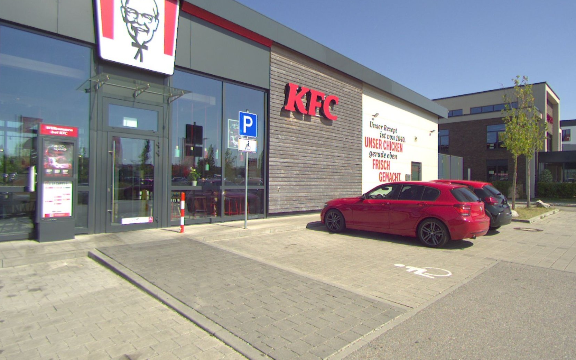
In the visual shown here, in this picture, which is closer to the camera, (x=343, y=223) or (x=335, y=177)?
(x=343, y=223)

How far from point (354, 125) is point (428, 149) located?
792 centimetres

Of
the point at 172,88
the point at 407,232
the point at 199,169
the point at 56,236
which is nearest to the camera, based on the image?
the point at 56,236

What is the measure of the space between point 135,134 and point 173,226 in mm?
2355

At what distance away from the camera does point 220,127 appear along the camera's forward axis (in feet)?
30.3

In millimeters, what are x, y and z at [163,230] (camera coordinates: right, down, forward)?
(-2947, 1137, 8158)

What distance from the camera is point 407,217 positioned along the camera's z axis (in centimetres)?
780

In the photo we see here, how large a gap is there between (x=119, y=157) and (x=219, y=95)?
28.5 m

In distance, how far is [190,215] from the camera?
431 inches

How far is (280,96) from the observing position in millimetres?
11581

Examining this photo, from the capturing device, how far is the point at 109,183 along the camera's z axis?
7928 millimetres

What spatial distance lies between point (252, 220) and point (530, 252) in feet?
21.8

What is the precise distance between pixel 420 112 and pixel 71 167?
1766cm

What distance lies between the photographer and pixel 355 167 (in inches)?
584

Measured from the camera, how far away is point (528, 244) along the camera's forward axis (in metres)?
7.62

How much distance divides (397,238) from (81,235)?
23.0 feet

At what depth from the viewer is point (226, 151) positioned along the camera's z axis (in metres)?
47.6

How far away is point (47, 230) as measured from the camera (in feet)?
22.3

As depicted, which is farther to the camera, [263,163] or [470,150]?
[470,150]

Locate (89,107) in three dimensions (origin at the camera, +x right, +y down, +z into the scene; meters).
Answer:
(-4.42, -1.56, 7.67)

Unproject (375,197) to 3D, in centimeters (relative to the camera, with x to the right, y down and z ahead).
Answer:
(218, 43, 841)

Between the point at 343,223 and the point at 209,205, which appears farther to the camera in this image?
the point at 209,205

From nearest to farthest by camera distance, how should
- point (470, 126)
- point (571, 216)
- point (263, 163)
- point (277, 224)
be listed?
point (277, 224) → point (263, 163) → point (571, 216) → point (470, 126)
